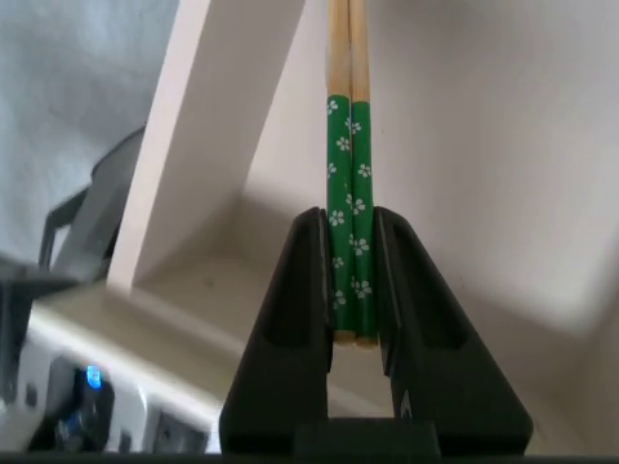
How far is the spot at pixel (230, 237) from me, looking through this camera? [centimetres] 38.5 cm
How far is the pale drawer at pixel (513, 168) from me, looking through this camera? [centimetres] 32.7 cm
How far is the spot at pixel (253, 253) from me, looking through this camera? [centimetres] 38.1 cm
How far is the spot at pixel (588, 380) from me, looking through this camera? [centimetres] 30.0 cm
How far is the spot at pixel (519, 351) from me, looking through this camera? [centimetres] 34.9 cm
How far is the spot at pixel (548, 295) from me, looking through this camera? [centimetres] 33.6 cm
